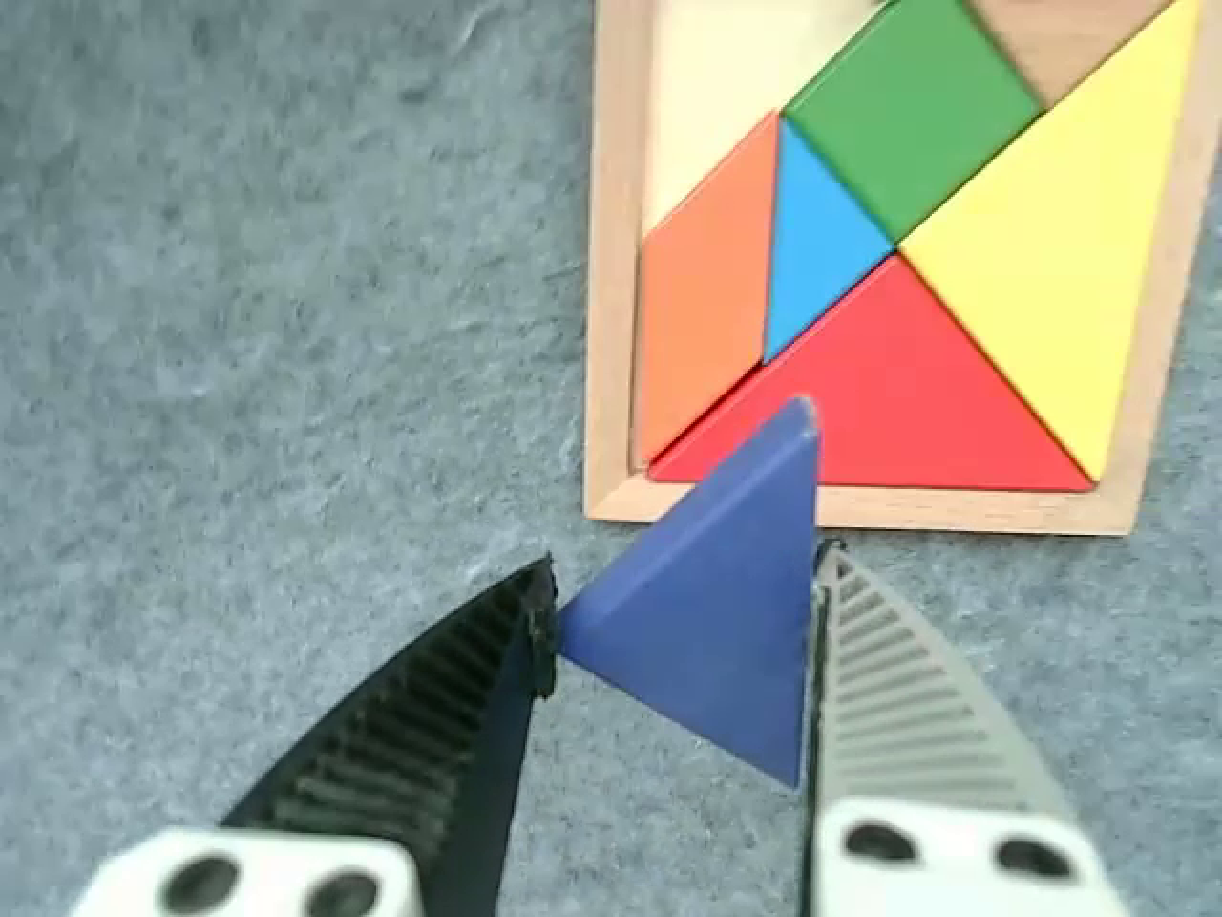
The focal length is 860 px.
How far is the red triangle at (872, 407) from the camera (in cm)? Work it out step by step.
Real size: about 4.5 cm
Edges: (870, 484), (876, 270)
Size in pixels = sqrt((876 - 870)^2 + (484 - 270)^2) = 214 px
Distance = focal length * real size / size in pixels = 860 * 4.5 / 214 = 18.1 cm
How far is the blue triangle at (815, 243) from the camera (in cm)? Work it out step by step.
Real size: about 2.3 cm
Edges: (774, 240), (890, 249)
Size in pixels = sqrt((890 - 774)^2 + (249 - 240)^2) = 116 px
Distance = focal length * real size / size in pixels = 860 * 2.3 / 116 = 17.1 cm
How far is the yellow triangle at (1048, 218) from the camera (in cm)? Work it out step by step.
Real size: about 4.2 cm
Edges: (950, 198), (1152, 241)
Size in pixels = sqrt((1152 - 950)^2 + (241 - 198)^2) = 207 px
Distance = focal length * real size / size in pixels = 860 * 4.2 / 207 = 17.4 cm
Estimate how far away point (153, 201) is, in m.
0.19
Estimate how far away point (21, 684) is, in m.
0.23
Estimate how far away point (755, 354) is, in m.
0.18
